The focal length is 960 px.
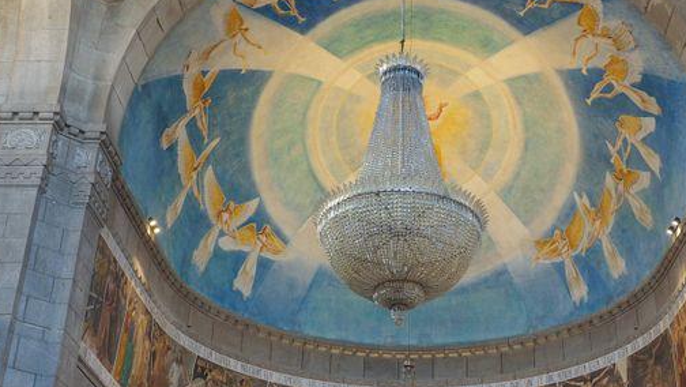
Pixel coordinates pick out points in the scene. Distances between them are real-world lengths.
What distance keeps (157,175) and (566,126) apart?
290 inches

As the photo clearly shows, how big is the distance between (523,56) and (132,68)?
703 centimetres

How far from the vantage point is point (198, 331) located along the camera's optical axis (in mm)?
16851

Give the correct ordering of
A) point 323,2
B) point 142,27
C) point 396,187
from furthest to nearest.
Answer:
point 323,2, point 142,27, point 396,187

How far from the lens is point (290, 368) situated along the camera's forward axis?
18125mm

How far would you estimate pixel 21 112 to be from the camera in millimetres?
12431

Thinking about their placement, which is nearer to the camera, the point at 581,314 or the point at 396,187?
the point at 396,187

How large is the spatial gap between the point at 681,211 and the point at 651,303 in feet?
6.05

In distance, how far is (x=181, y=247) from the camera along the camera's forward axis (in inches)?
657

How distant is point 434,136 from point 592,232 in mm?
3522

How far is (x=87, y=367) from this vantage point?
12328 mm

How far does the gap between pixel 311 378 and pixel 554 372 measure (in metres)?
4.62

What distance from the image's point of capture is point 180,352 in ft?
52.8

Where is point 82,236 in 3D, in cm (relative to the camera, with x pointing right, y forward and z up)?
(-324, 1213, -54)

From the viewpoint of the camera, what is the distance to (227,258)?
58.6ft

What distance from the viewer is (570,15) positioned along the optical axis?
15.8 metres

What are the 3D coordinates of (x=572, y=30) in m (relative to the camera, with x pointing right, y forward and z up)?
(3.87, 16.06, 2.74)

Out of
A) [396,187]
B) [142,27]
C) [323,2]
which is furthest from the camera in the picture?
[323,2]

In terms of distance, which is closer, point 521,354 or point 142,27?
point 142,27

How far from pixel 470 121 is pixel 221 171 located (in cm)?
483

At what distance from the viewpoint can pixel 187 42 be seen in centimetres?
1520

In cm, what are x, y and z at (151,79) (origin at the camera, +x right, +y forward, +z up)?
(-288, 1478, 171)
